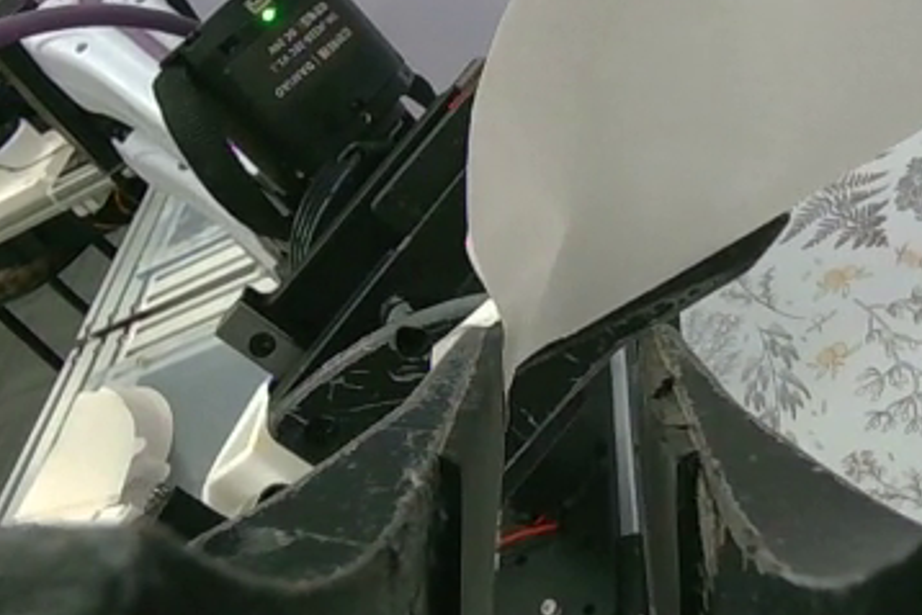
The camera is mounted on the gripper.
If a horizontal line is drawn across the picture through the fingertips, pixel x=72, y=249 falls above it.
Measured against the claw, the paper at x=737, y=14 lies right.
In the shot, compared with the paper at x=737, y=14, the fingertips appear lower.
